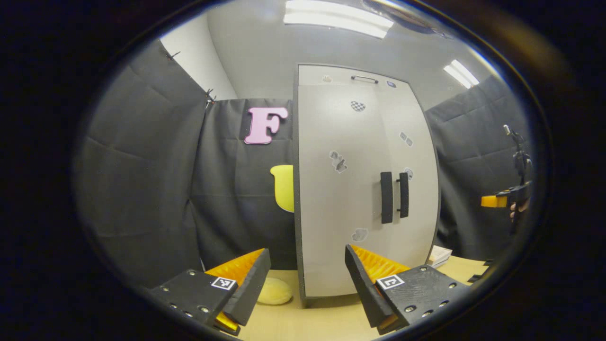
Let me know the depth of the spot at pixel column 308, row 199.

approx. 39 centimeters

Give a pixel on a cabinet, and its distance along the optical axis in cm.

column 350, row 189, 39 centimeters

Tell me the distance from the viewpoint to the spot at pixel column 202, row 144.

approx. 83 centimeters

